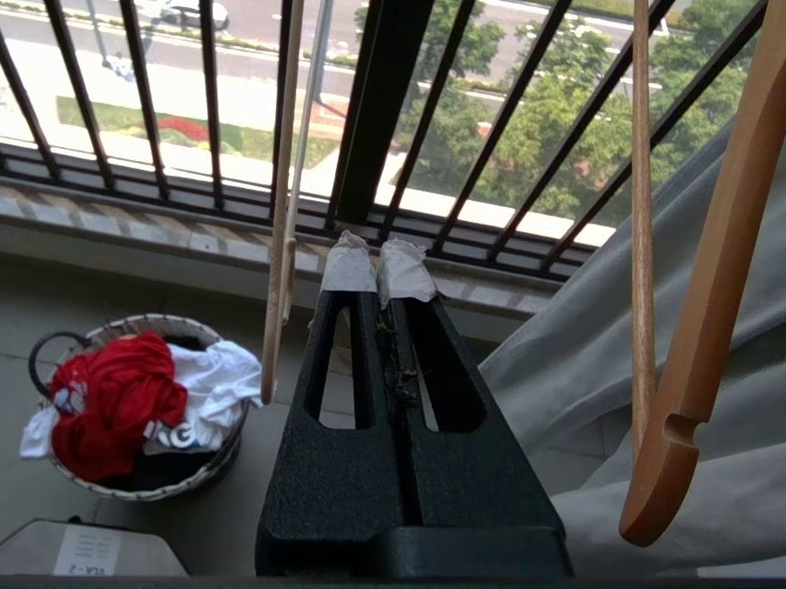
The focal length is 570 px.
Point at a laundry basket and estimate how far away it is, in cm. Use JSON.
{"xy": [171, 472], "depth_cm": 101.6}
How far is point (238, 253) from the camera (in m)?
1.277
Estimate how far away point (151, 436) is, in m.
1.006
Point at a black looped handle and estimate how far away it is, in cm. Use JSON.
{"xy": [82, 339], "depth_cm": 110.3}
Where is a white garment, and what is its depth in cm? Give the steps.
Pixel: (217, 374)
Endpoints: (201, 350), (203, 451)
Size in the image = √((203 - 201)² + (451 - 350)²) = 101 px
True size ≈ 18.5 cm
Depth = focal length · true size / size in the image = 570 · 18.5 / 101 = 104.4 cm
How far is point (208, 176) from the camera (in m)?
1.266
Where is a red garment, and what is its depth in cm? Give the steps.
Pixel: (136, 396)
Endpoints: (91, 352), (135, 456)
Size in the image = √((135 - 91)² + (456 - 352)²) = 113 px
True size ≈ 19.8 cm
Depth = focal length · true size / size in the image = 570 · 19.8 / 113 = 99.9 cm
